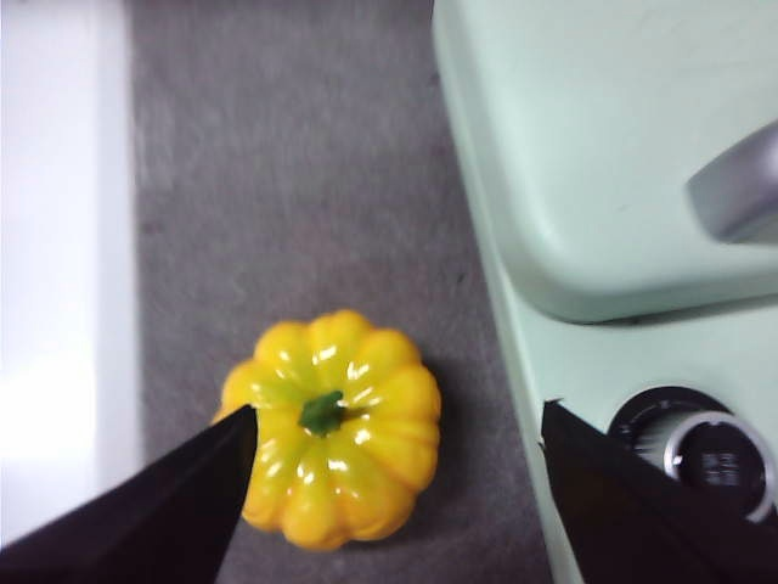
The side offset from the fingertips to the yellow-orange pumpkin @ (334, 426) works out to 2.2 centimeters left.
The yellow-orange pumpkin @ (334, 426) lies ahead of the gripper tips, along the gripper axis, by 4.7 centimeters.
The vertical component of the yellow-orange pumpkin @ (334, 426)'s offset from the gripper axis, in the wrist image, is 3.4 centimeters down.
